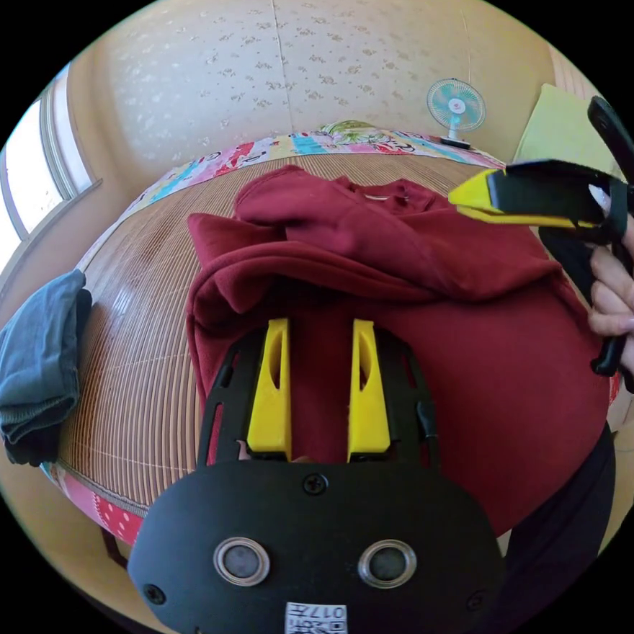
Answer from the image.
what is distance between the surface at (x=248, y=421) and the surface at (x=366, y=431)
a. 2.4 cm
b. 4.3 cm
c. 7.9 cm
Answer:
b
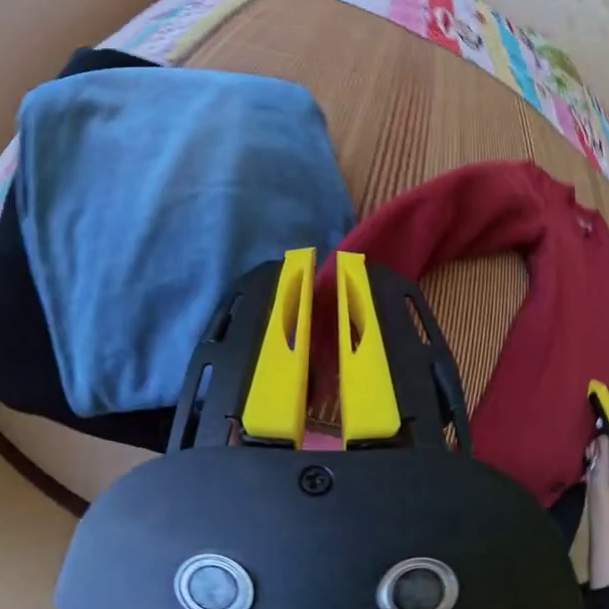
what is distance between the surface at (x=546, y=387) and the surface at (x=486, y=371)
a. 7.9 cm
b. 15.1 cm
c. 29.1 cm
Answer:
b
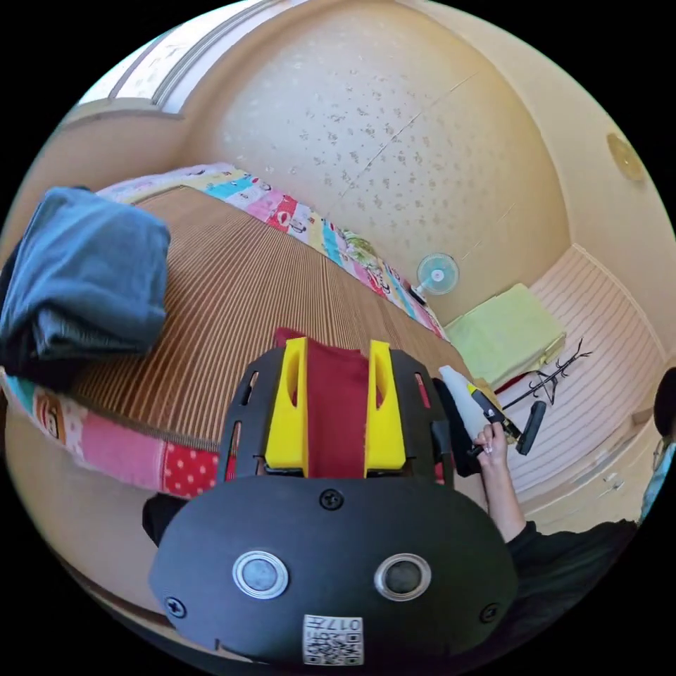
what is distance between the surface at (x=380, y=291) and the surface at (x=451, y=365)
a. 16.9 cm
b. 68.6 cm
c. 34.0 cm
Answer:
b
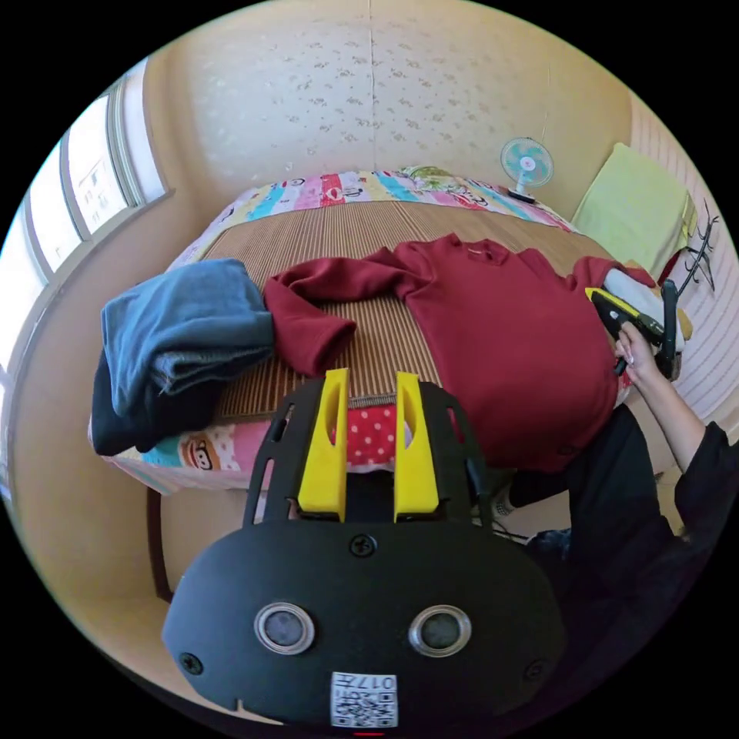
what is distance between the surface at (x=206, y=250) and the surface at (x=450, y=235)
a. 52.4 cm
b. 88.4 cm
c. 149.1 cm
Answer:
b
